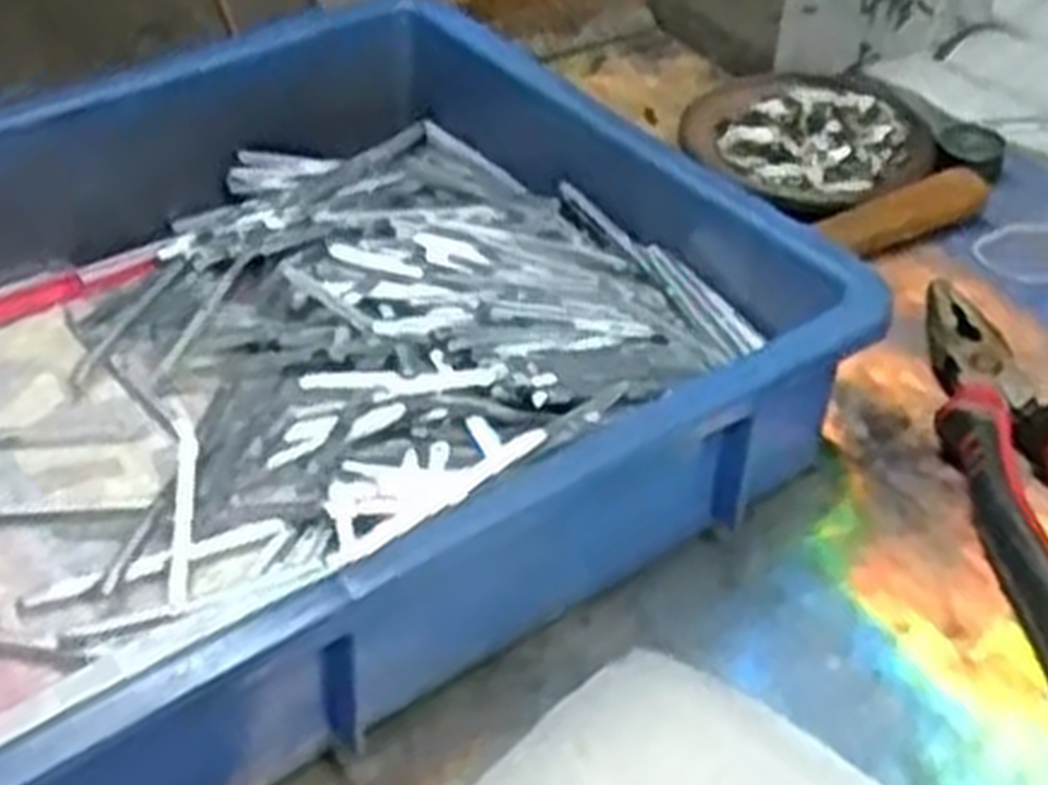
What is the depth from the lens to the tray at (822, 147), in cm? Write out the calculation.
Edge pixels: (679, 146), (936, 146)
Physical size across the view ≈ 11.8 cm
Size in the image = 936 - 679 = 257 px
Focal length ≈ 1660 px
Distance from the camera = focal length · physical size / size in the image = 1660 · 11.8 / 257 = 76.2 cm
